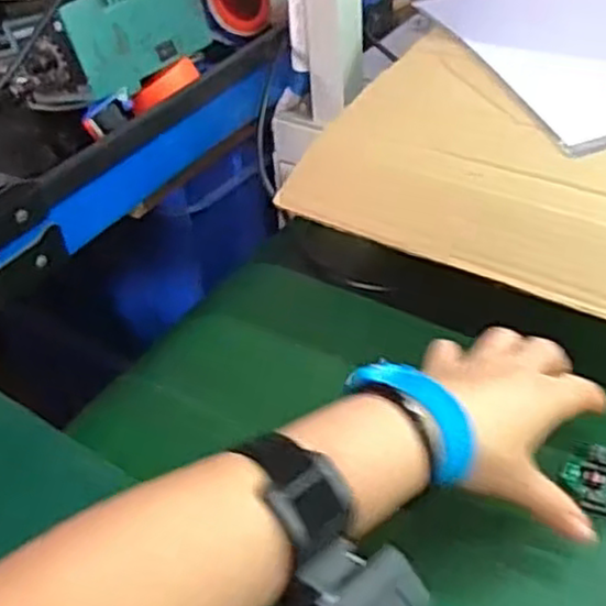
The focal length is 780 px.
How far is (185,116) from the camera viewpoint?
698mm

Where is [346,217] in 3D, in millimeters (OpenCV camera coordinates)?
(31, -63, 572)

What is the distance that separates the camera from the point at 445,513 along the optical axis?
446 millimetres

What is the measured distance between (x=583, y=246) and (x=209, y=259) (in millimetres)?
461

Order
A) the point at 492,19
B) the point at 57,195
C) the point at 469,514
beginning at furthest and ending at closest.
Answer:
the point at 492,19, the point at 57,195, the point at 469,514

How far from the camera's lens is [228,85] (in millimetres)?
727

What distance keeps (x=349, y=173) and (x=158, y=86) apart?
22.6cm

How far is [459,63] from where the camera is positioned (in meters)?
0.659

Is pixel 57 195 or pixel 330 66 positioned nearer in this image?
pixel 57 195

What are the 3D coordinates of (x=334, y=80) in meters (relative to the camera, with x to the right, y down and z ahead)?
(0.030, -0.213, 0.742)

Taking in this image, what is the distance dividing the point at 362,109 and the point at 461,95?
0.257ft

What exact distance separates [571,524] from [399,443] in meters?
0.119

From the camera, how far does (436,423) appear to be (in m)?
0.370

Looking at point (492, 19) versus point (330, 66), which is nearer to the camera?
point (330, 66)

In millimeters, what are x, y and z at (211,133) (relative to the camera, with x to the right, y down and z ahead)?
(-88, -162, 738)

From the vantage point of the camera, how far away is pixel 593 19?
2.558 ft

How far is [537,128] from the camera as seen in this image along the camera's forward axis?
585mm

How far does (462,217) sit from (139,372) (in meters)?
0.264

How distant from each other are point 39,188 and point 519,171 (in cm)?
35.5

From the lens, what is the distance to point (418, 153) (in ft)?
1.905

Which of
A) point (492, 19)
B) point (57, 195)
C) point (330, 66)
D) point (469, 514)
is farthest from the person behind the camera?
point (492, 19)

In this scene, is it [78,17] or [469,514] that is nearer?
[469,514]

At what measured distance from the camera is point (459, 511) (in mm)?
447
